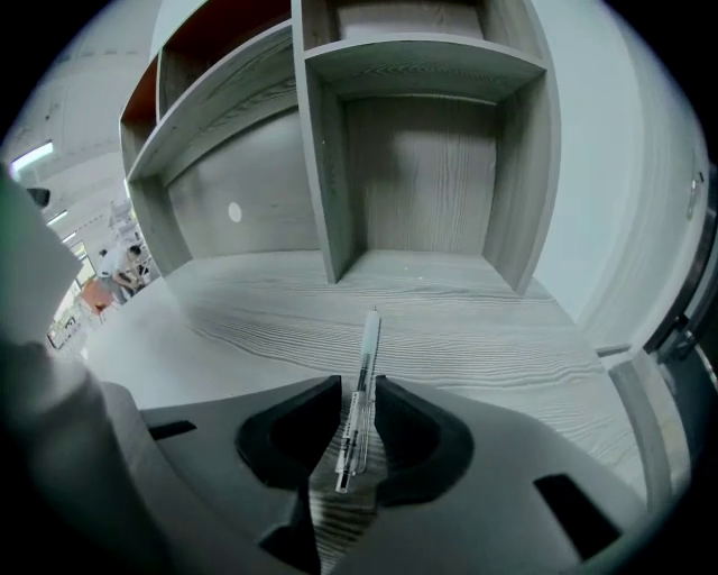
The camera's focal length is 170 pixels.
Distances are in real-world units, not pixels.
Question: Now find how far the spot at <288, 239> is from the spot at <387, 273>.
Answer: 23.9 cm

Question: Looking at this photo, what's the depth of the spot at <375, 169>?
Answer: 24.0 cm

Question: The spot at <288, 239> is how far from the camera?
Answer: 34.6 cm

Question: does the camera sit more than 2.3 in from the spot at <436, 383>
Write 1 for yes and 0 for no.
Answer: 1

